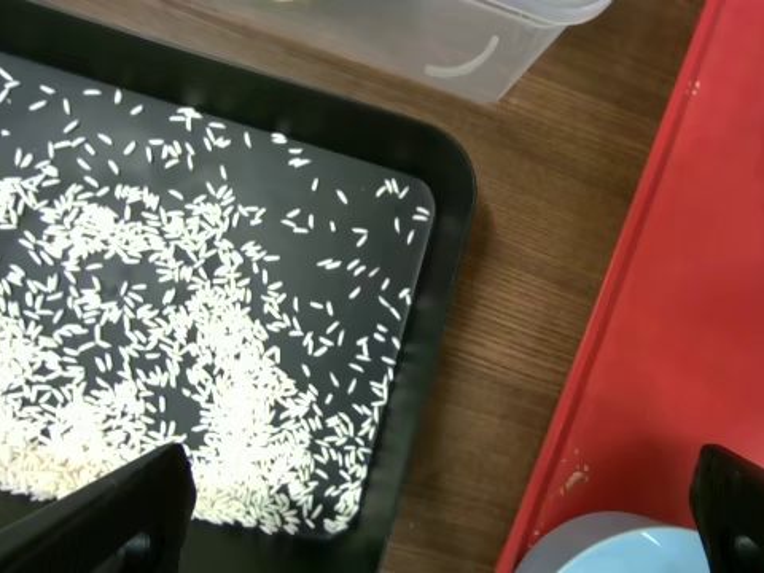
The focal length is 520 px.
How far ahead along the tool axis is the red tray at column 726, row 358 from the TCP? Round it. Answer in a sentence.

Moving straight along its axis, the tool tip reaches the level of the red tray at column 726, row 358 after 14cm.

Estimate the left/right move needed to align the gripper with the black tray at column 23, row 29. Round it. Answer in a sentence.

Relative to the jaws, the side-to-side position of the black tray at column 23, row 29 is 16cm left.

Lateral shift needed to align the end effector with the red tray at column 726, row 358? Round it. Answer in a sentence.

Taken left-right from the claw, the red tray at column 726, row 358 is located 14cm right.

What advance is still needed to bring the fingertips level with the black tray at column 23, row 29? Round it. Answer in a sentence.

In the gripper's forward direction, the gap from the tips to the black tray at column 23, row 29 measures 15cm.

In this wrist-cam shot, should you move up or down to point straight at the black tray at column 23, row 29? Answer in a sentence.

To line up on the black tray at column 23, row 29, the camera view shows the gripper should go up.

